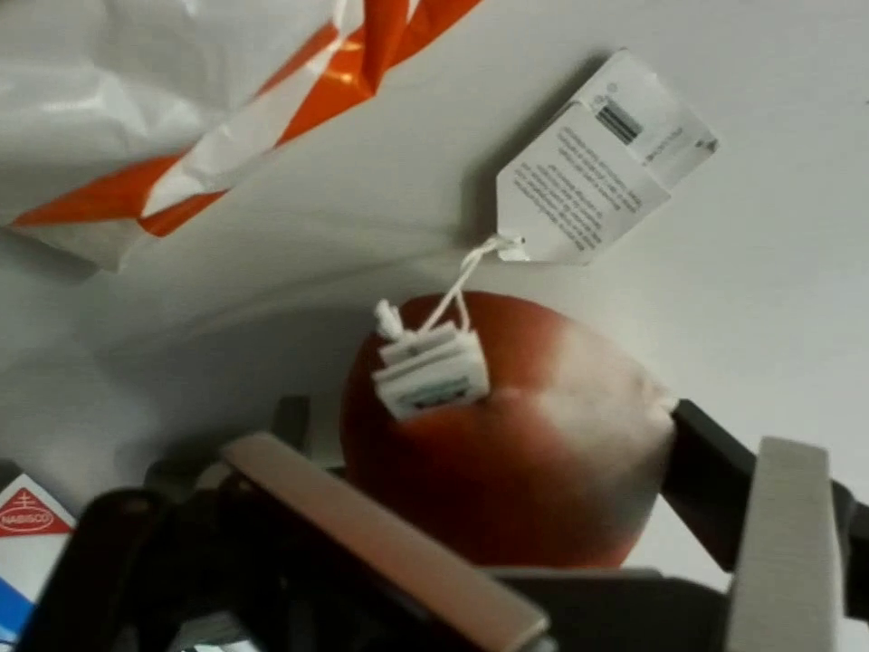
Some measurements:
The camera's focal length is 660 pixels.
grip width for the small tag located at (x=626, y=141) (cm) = 3
